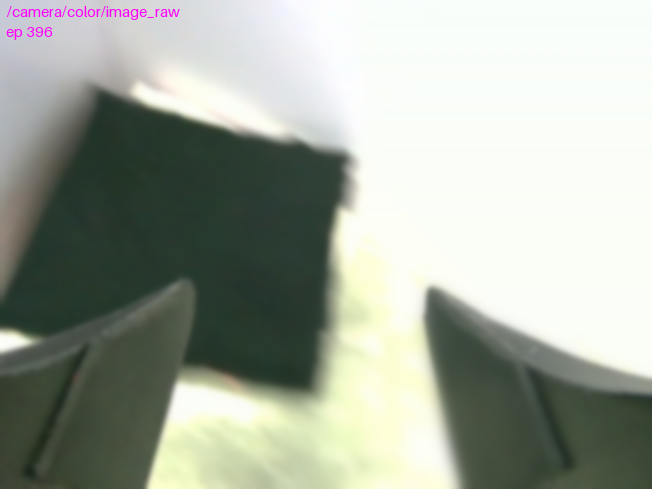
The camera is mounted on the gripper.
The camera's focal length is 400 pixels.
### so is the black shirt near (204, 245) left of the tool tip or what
yes

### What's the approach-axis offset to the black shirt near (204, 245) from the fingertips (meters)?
Still 0.144m.

